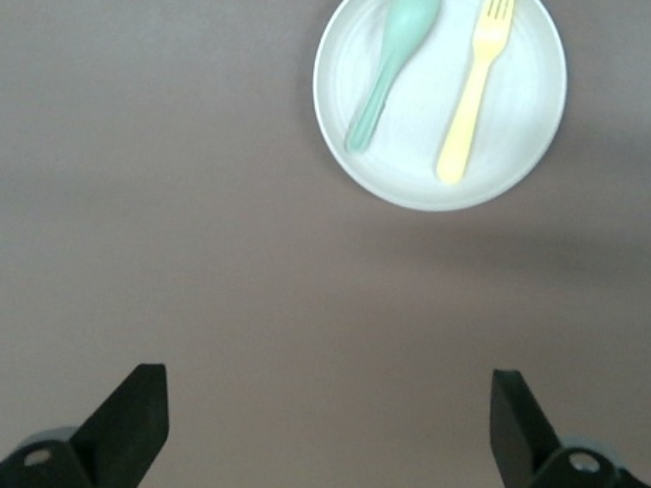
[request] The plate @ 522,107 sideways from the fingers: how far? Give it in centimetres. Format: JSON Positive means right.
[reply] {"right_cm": 14.1}
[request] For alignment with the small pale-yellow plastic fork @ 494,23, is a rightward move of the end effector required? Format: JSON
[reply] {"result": true}
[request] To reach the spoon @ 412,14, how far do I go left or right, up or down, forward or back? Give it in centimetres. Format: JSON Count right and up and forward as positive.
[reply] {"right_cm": 4.7, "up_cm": 17.7, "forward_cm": 28.4}
